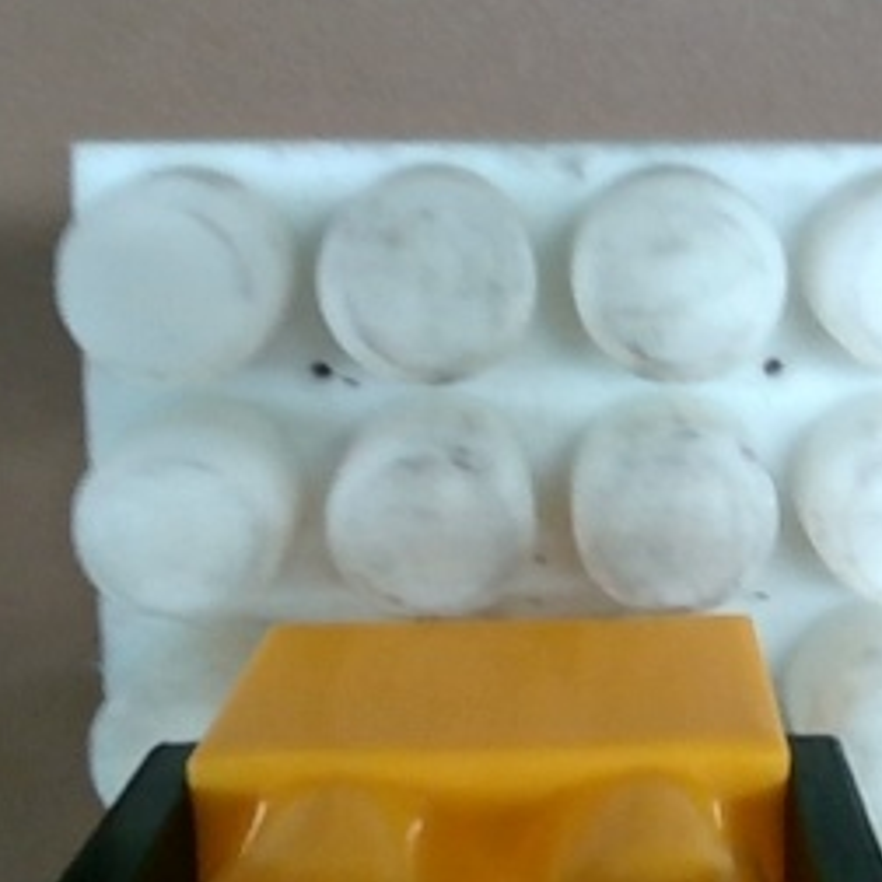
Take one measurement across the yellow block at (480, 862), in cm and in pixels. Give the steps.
True size ≈ 6.0 cm
Edges: (203, 866), (780, 859)
Size in the image = √((780 − 203)² + (866 − 859)²) = 577 px
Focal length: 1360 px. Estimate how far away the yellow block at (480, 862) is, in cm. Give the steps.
Depth = focal length × true size / size in the image = 1360 × 6.0 / 577 = 14.1 cm
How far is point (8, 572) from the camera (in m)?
0.195
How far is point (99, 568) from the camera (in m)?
0.179
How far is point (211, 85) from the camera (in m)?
0.185
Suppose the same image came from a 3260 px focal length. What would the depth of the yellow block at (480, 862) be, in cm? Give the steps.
Depth = focal length × true size / size in the image = 3260 × 6.0 / 577 = 33.9 cm
